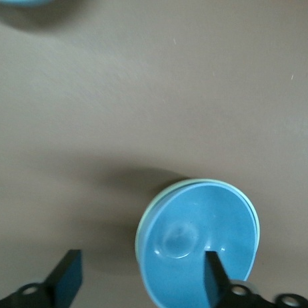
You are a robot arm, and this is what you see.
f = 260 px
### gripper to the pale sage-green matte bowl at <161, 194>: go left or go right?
Right

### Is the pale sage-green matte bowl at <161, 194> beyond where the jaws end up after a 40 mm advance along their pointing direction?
Yes

